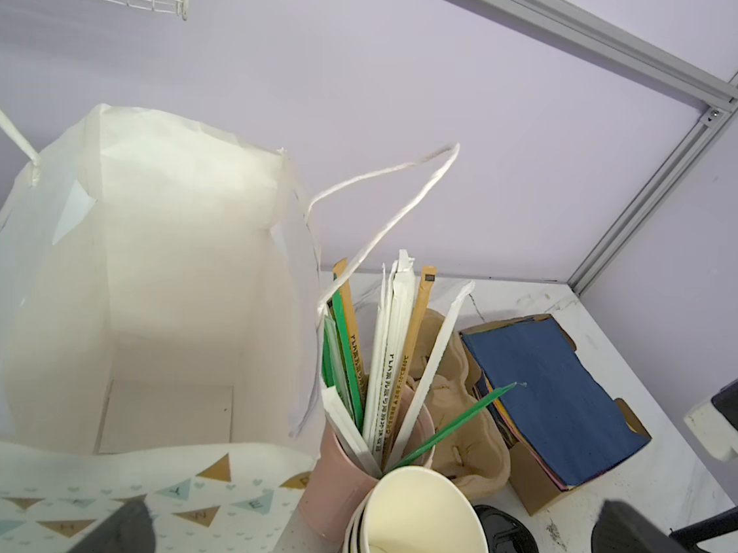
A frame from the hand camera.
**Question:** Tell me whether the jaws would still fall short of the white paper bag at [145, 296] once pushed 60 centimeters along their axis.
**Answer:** No

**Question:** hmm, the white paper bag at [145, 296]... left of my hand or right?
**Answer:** left

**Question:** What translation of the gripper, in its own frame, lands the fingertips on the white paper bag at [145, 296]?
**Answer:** Left 19.3 centimeters; down 8.8 centimeters; forward 25.2 centimeters

